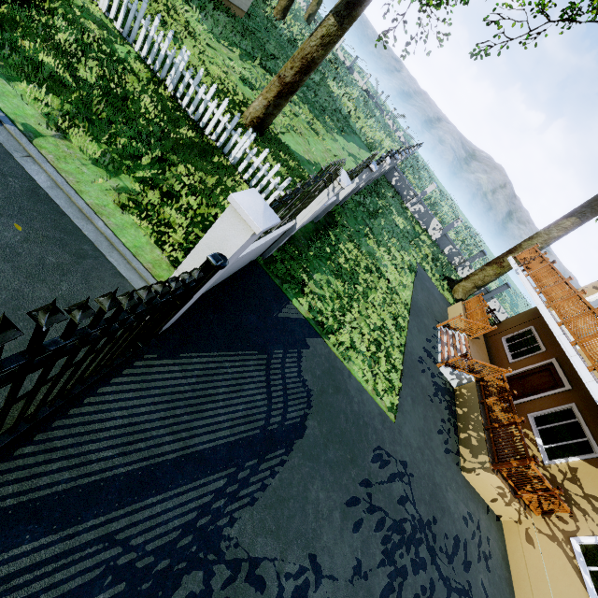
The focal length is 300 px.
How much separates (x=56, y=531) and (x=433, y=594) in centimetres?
626

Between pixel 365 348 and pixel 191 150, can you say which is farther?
pixel 365 348

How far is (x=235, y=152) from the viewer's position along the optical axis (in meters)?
7.30

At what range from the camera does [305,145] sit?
12.6 meters

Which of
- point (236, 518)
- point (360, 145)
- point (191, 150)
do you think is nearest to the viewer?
point (236, 518)

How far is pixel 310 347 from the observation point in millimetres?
6523

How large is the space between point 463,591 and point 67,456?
7699mm

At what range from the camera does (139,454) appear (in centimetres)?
341

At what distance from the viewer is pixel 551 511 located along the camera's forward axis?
26.0 ft

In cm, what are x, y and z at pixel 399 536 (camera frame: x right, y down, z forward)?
(186, 441, 554)

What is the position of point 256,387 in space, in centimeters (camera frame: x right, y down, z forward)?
(-71, 148, 500)

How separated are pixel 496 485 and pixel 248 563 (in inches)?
303

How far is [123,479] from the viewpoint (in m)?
3.20

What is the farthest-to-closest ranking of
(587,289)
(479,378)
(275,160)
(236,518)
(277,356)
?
(587,289)
(479,378)
(275,160)
(277,356)
(236,518)

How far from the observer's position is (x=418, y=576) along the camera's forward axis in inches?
212

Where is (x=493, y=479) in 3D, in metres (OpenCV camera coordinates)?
(5.25, 4.87, 8.05)

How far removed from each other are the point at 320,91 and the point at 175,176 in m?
19.0

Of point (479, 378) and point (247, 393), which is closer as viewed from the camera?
point (247, 393)

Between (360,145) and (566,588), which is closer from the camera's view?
(566,588)

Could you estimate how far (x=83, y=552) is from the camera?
2.74 metres

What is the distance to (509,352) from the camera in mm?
13609

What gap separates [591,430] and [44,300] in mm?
13432

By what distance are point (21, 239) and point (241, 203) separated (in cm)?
298
